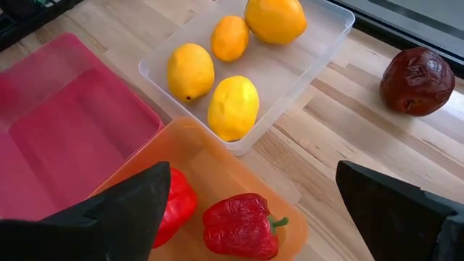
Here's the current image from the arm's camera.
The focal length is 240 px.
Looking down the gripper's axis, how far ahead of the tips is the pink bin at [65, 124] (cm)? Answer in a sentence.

Counting only the direction the gripper points, the pink bin at [65, 124] is ahead of the jaw tips by 25.0 cm.

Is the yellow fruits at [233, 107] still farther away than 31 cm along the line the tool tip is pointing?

No.

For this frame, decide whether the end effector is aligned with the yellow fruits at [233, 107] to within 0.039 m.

Yes.

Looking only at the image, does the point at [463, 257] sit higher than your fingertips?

No.

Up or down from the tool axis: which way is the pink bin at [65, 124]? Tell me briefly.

You'd move down.

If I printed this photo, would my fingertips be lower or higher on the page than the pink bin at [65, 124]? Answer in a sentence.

In the photo, the fingertips appear lower than the pink bin at [65, 124].

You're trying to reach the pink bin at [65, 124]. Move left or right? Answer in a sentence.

In the photo, the pink bin at [65, 124] is found to the left of the gripper.

